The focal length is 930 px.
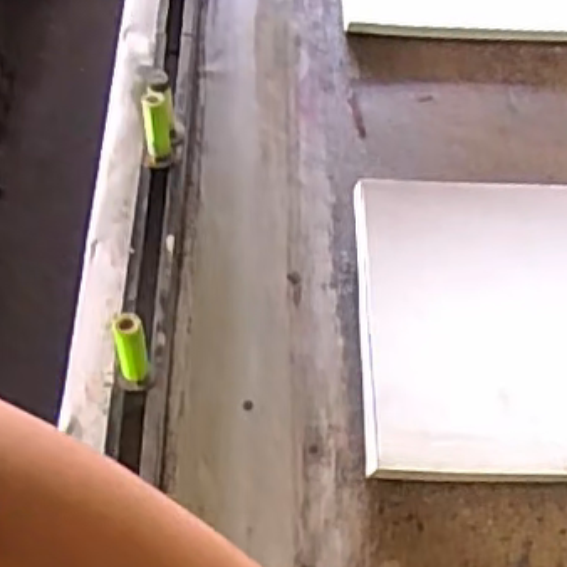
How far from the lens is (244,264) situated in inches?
23.28

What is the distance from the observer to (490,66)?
716 mm

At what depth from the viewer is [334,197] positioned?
0.625 meters

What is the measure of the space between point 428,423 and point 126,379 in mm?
161

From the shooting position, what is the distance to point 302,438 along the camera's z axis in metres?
0.508

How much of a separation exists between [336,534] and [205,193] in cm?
25.8

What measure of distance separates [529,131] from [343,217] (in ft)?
0.531

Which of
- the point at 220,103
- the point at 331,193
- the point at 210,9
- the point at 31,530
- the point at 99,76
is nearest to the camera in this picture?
the point at 31,530

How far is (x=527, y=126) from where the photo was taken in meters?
0.671

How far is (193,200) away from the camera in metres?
0.624

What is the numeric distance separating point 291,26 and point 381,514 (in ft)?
1.380

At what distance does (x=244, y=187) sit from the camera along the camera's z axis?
25.05 inches

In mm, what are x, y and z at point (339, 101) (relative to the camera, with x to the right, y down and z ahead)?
(42, -133, 693)

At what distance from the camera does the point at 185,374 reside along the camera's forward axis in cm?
53.6

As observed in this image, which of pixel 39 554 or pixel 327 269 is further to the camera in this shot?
pixel 327 269

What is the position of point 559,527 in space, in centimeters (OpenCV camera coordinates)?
(14.4, 12.7, 47.2)

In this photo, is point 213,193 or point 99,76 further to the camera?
point 99,76

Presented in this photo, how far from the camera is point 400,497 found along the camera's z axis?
19.10 inches

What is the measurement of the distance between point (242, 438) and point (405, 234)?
0.172 metres

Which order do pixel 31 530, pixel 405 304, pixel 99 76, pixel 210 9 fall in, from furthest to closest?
pixel 99 76, pixel 210 9, pixel 405 304, pixel 31 530

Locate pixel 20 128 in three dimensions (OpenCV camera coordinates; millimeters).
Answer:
(-549, -324, 2028)

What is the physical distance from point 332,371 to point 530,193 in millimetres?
185

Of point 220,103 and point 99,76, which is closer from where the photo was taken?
point 220,103
